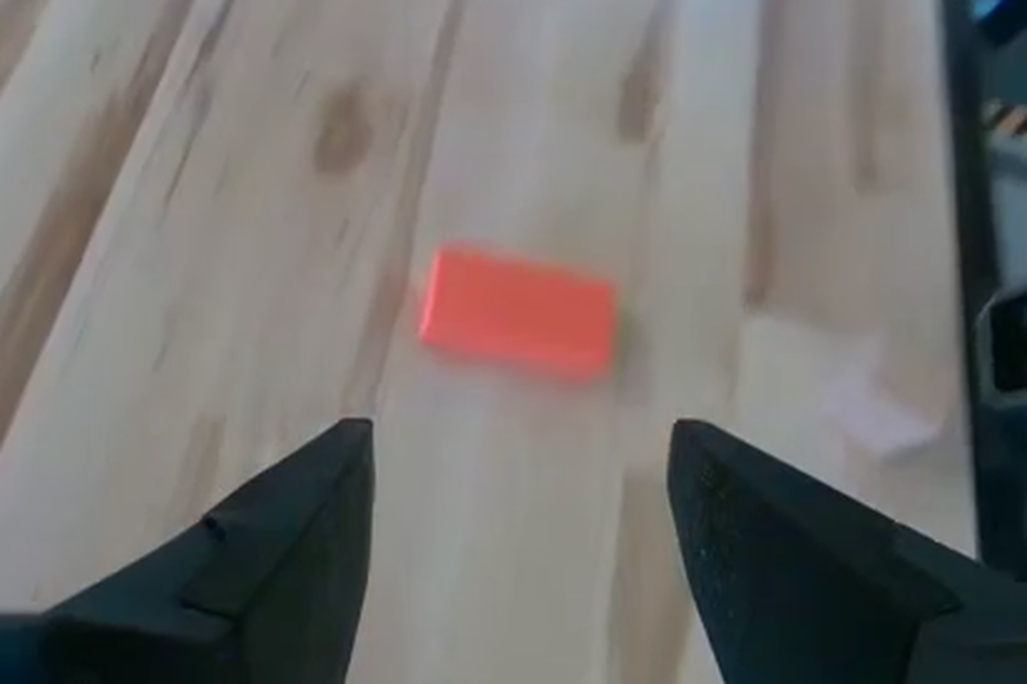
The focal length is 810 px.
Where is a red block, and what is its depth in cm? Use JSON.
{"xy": [515, 312], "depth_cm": 25.8}
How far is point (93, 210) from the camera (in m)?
0.254
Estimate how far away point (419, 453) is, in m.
0.249
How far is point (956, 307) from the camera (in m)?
0.320
